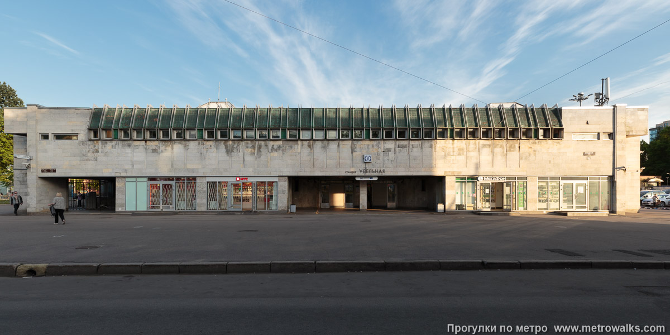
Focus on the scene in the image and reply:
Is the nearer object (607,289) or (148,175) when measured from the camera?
(607,289)

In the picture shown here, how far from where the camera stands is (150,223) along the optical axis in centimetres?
1734

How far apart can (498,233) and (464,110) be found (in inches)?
622

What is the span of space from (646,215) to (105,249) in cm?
3359

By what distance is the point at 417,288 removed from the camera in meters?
6.29

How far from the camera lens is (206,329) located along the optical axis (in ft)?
14.3

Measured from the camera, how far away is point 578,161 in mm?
26359

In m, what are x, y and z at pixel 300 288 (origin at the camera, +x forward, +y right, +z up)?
(6.33, -0.67, -2.33)

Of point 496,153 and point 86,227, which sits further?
point 496,153

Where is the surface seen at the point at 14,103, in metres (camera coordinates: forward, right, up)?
(53.41, -51.89, 10.34)

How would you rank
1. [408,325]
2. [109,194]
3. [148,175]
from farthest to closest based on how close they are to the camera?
[109,194] > [148,175] > [408,325]

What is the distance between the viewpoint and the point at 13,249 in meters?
9.45

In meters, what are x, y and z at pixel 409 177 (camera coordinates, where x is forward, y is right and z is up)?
(31.14, 7.03, -0.97)

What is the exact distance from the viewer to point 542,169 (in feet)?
86.8

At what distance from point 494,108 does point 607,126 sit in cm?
871

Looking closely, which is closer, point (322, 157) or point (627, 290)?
point (627, 290)

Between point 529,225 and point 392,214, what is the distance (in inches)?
378

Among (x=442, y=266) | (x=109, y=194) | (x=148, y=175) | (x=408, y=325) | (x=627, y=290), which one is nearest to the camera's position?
(x=408, y=325)

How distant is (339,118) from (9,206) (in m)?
38.5

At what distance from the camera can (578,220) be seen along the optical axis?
19625mm

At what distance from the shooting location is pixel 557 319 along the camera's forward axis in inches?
186

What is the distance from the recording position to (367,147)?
87.5 ft

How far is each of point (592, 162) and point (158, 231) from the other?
101 feet
